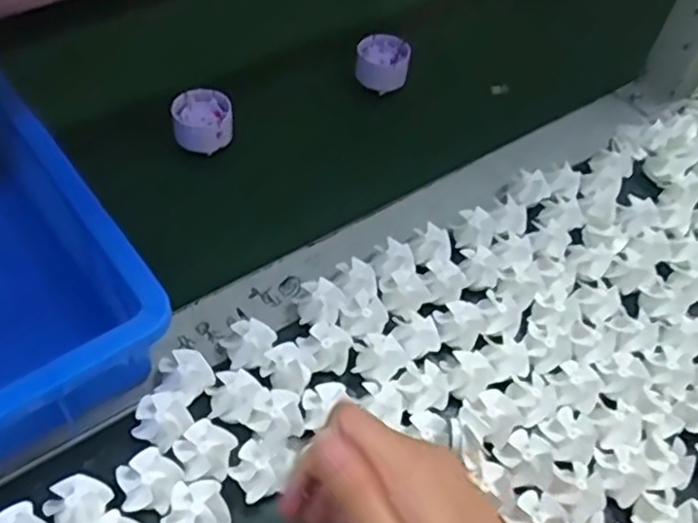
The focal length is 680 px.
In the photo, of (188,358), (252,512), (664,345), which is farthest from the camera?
(664,345)

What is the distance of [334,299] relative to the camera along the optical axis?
44.4cm

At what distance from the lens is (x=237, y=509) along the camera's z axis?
37.0cm

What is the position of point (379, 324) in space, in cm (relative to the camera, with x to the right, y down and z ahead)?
(1.9, 4.0, 44.1)

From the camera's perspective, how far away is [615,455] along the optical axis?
1.310ft

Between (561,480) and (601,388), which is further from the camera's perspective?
(601,388)

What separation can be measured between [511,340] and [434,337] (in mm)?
50

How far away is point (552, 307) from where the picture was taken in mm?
458

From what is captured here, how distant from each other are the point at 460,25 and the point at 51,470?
72.6cm

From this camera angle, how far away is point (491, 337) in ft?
1.479

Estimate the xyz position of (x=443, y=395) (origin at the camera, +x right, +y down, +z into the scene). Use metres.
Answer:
(0.057, 0.081, 0.417)

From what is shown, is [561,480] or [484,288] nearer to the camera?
[561,480]

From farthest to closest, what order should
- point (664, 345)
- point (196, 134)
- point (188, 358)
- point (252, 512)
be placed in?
point (196, 134) > point (664, 345) > point (188, 358) > point (252, 512)

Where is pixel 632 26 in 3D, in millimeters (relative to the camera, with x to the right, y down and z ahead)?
(271, -225, 667)

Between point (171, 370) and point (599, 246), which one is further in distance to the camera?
point (599, 246)

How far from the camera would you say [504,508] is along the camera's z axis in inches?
14.81

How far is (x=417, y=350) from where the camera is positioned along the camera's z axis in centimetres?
43.7

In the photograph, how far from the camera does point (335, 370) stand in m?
0.427

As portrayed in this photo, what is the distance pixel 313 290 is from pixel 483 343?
115mm

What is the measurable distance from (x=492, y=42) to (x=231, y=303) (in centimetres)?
58.4

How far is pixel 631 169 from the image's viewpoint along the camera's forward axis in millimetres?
553

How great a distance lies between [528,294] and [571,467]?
0.118 m

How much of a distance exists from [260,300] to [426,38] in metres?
0.570
